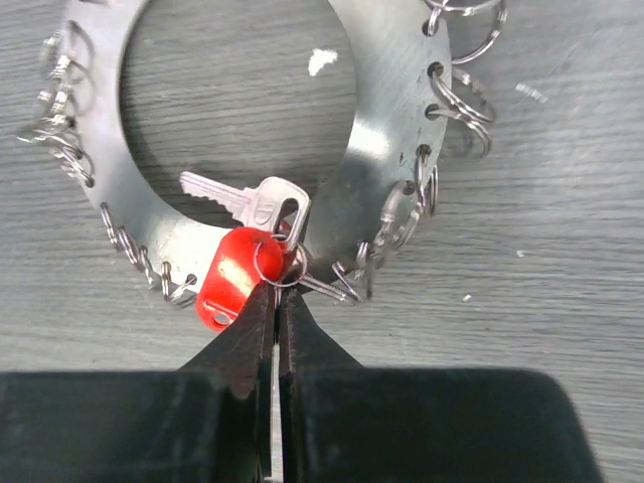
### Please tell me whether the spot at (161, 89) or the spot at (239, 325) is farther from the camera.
the spot at (161, 89)

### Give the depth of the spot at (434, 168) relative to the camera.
14.2 cm

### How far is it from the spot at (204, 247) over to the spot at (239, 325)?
6.8 cm

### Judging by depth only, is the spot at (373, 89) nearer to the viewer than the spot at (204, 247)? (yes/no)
yes

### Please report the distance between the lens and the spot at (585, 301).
15.2 cm

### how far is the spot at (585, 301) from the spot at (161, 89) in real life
16.6 cm

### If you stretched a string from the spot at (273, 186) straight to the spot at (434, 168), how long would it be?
5.3 cm

